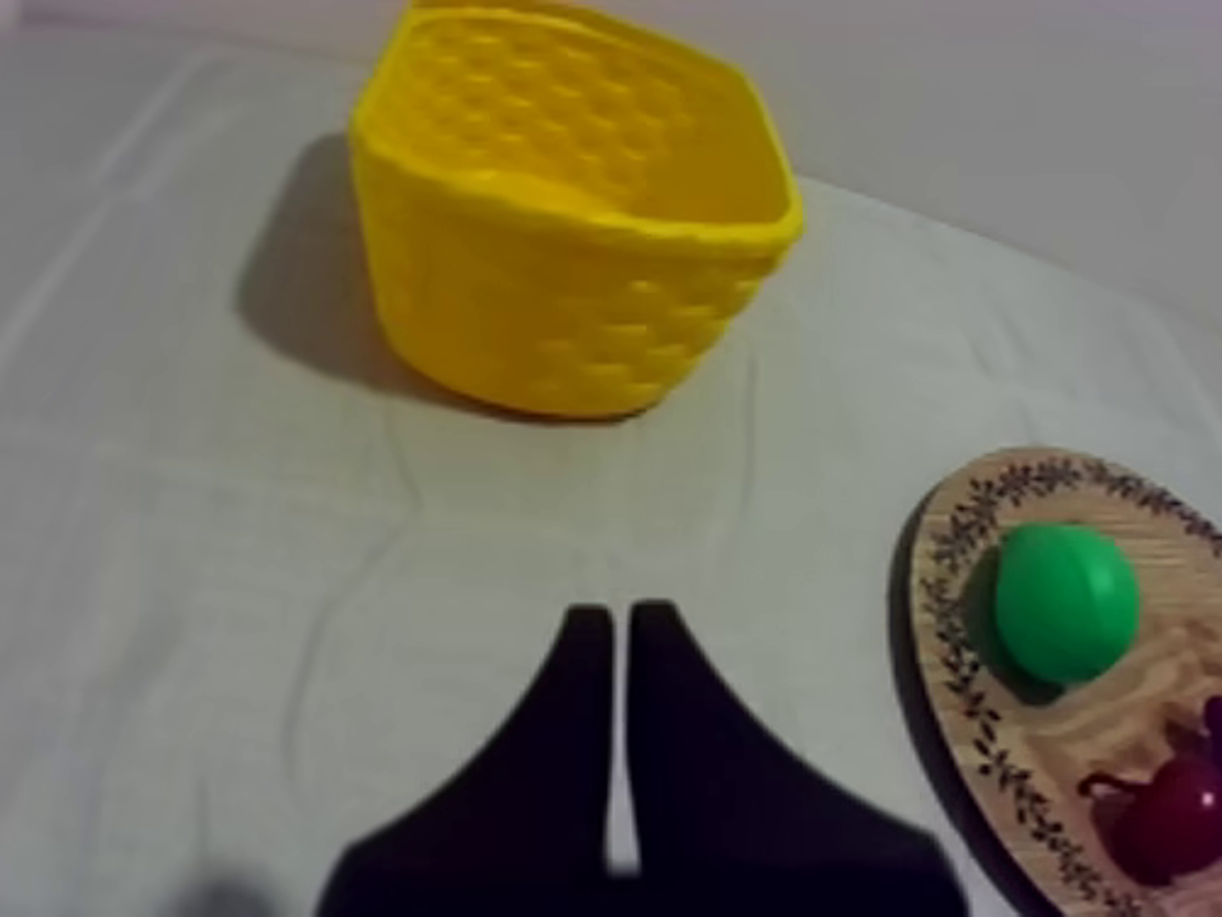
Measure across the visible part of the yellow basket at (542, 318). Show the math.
Physical span ≈ 17.3 cm
Opposite edges: (350, 144), (762, 281)
Apparent span = sqrt((762 - 350)^2 + (281 - 144)^2) = 434 px
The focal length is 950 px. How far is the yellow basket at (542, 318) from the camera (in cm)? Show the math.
Distance = focal length * physical span / apparent span = 950 * 17.3 / 434 = 37.9 cm
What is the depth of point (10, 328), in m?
0.369
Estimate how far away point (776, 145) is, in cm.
43.2
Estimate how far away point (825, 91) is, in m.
0.646
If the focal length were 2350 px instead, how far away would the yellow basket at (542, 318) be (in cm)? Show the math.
Distance = focal length * physical span / apparent span = 2350 * 17.3 / 434 = 93.7 cm
